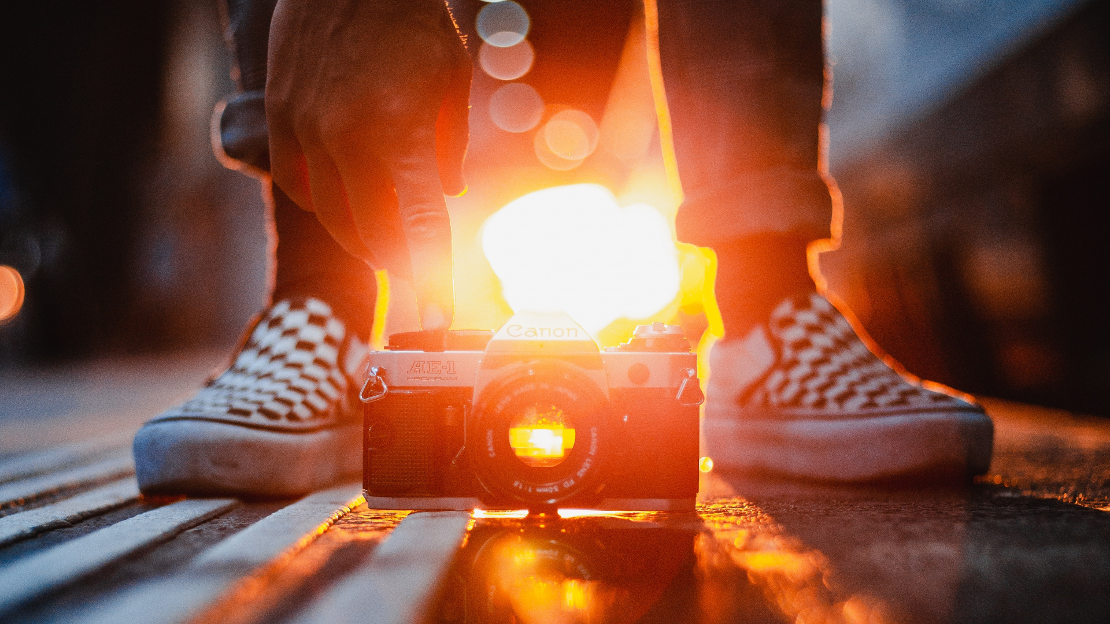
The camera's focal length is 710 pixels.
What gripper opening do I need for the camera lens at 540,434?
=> 6.0 centimetres.
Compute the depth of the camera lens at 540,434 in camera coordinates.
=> 29.6 centimetres.
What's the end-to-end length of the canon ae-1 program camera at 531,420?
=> 14.2 centimetres.
